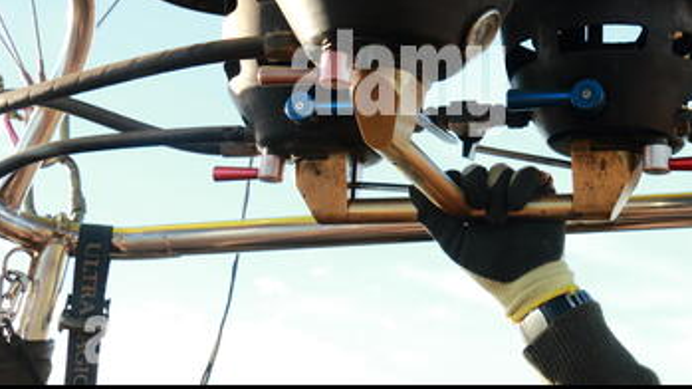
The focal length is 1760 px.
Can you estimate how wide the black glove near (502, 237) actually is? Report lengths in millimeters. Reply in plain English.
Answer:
The width of the black glove near (502, 237) is 127 millimeters.
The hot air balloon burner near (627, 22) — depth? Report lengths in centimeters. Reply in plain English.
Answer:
The hot air balloon burner near (627, 22) sits 174.2 centimeters from the camera.
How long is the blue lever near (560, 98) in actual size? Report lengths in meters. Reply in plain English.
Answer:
In real life, the blue lever near (560, 98) is about 0.097 meters long.
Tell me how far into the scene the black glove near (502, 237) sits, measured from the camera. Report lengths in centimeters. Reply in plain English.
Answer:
The black glove near (502, 237) lies at roughly 191.7 centimeters from the camera.
